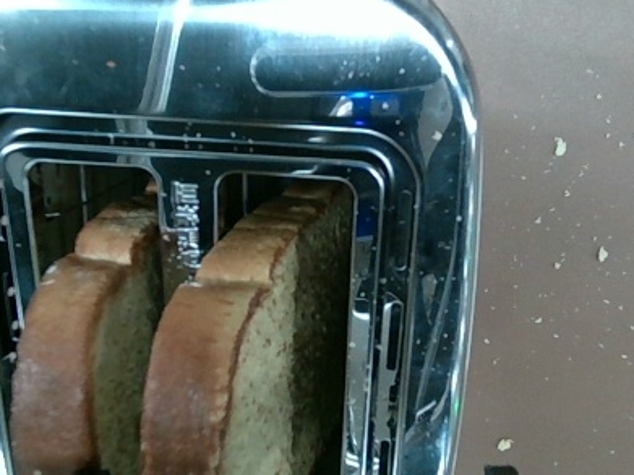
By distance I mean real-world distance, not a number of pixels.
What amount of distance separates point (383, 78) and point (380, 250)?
0.044m

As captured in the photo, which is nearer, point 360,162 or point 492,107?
point 360,162

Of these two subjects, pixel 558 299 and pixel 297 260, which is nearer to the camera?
pixel 297 260

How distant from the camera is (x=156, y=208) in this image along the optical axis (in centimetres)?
18.7

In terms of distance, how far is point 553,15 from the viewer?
12.17 inches

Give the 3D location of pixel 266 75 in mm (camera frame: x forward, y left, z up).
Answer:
(151, 12, 39)

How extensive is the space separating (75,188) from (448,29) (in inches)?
4.50

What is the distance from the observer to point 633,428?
372mm

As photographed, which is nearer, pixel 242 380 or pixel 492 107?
pixel 242 380

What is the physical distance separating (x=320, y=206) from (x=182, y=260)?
4.2 centimetres

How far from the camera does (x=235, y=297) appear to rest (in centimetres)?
14.6

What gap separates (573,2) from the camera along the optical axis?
0.306 meters

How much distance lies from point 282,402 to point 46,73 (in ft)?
0.342

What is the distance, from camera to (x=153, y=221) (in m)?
0.181

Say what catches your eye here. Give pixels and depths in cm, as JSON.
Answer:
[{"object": "toaster", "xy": [205, 10], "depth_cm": 14.9}]

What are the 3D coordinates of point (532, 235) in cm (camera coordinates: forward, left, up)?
(34.4, -11.9, 0.1)

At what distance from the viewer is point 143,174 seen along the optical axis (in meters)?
0.190

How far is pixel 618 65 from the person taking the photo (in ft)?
1.026
